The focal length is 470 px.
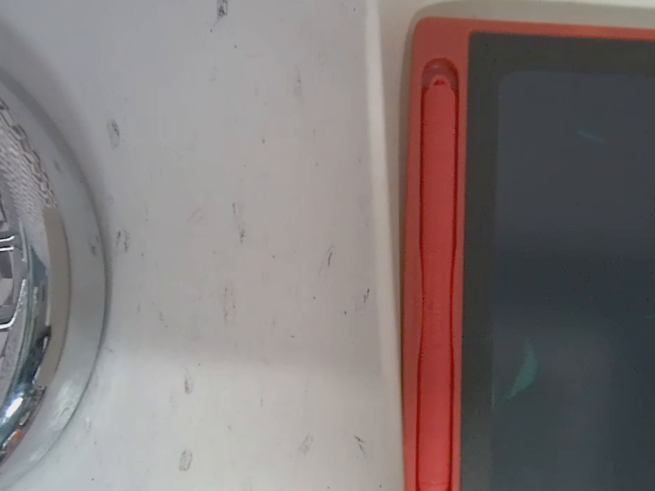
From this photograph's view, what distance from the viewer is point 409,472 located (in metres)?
0.14

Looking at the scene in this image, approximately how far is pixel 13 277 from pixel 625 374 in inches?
7.77

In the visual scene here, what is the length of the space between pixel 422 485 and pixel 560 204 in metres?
0.10

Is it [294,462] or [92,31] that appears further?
[92,31]

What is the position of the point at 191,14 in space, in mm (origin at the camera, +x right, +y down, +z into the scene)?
(-47, -75, 182)

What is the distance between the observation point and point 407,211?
0.16 metres

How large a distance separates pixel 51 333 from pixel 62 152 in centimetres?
5.9

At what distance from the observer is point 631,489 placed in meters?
0.14

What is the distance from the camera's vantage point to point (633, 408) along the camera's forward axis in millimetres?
141

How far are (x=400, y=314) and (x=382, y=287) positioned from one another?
0.01 m

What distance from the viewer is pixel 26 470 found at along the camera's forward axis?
155mm

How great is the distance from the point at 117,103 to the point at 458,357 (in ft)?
0.47

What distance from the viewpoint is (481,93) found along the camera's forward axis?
0.520 ft

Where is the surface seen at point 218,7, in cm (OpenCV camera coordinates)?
(-3.8, -7.7, 18.2)

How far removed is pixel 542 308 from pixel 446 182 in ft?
0.17

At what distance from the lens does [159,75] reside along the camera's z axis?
0.18 meters

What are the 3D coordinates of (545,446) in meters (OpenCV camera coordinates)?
(0.071, 0.061, 0.141)

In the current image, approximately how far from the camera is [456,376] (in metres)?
0.15

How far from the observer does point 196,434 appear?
6.02 inches
